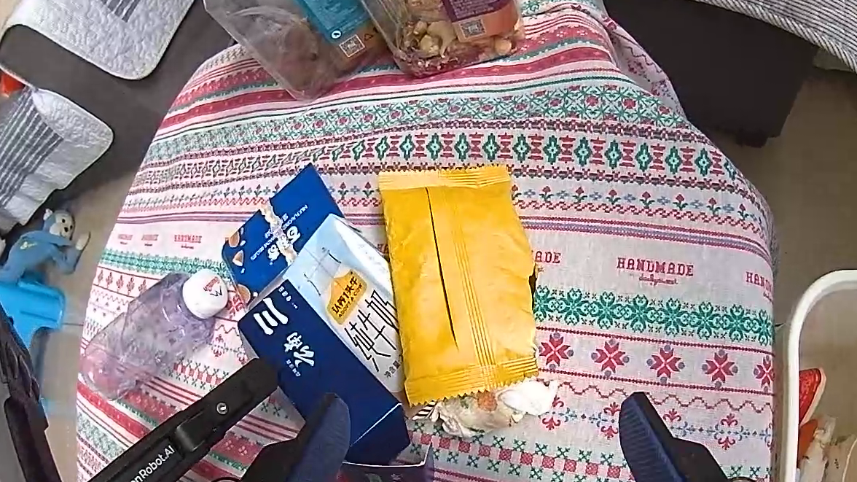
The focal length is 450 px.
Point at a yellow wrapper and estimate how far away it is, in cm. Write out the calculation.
Position in the image: (460, 250)
Edge pixels: (393, 289), (532, 271)
Apparent size = √((532 - 393)² + (289 - 271)²) = 140 px
True size ≈ 6.8 cm
Distance = focal length × true size / apparent size = 450 × 6.8 / 140 = 21.9 cm
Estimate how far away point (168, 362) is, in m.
0.29
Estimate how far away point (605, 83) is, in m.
0.24
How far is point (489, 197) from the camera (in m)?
0.24
